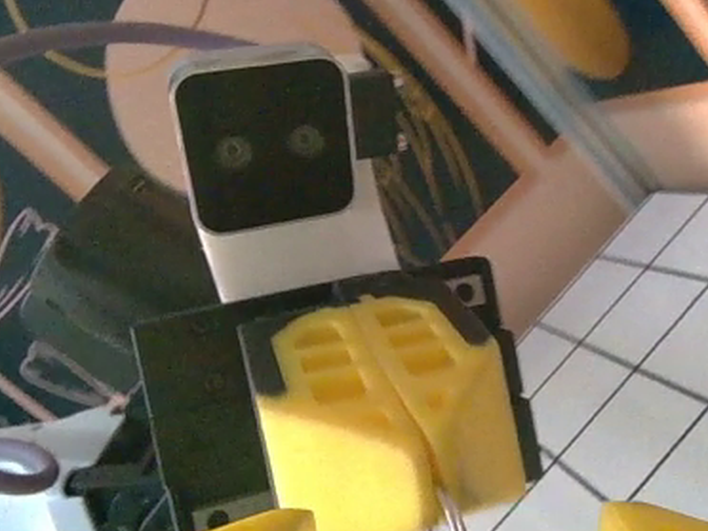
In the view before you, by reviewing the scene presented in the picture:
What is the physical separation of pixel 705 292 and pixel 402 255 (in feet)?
1.093

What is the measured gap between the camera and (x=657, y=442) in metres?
0.519

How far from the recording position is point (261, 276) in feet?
0.654

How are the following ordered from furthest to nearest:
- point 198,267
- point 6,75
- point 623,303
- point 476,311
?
point 6,75
point 623,303
point 198,267
point 476,311

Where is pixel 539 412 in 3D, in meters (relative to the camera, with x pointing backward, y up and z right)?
(-0.667, -0.133, 0.168)

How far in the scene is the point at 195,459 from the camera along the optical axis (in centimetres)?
19.7

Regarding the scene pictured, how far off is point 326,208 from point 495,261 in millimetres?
672

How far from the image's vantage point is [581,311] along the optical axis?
0.741 metres

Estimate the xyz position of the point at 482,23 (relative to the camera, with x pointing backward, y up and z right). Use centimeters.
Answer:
(-80.4, 26.2, 14.0)

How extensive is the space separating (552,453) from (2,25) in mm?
633

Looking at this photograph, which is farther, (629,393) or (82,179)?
(82,179)

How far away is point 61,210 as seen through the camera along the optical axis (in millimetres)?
765

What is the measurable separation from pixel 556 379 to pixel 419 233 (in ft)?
0.770

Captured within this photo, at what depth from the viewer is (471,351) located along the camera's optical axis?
0.497ft

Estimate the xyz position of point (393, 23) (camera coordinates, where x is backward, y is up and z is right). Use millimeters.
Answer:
(-802, 258, 43)

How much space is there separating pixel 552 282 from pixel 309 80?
2.365ft

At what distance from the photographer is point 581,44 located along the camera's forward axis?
0.739m

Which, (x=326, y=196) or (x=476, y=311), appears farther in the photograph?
(x=476, y=311)

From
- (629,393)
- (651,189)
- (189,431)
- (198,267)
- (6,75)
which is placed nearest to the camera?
(189,431)

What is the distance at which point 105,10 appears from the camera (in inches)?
29.65

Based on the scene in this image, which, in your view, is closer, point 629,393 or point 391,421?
point 391,421

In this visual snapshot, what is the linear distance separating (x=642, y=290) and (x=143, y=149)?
50.5 centimetres

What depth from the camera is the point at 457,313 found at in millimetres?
170
